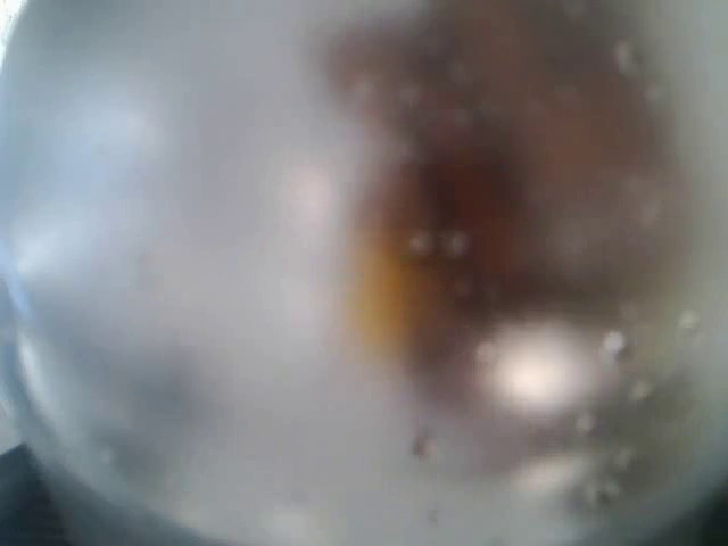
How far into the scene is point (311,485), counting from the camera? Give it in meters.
~0.071 meters
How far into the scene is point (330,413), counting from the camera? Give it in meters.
~0.073 meters
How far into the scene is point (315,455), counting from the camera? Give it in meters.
~0.072 meters
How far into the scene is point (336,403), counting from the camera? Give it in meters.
~0.073 meters
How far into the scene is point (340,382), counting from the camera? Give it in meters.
~0.073 meters
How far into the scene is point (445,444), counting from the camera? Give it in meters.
~0.072 meters
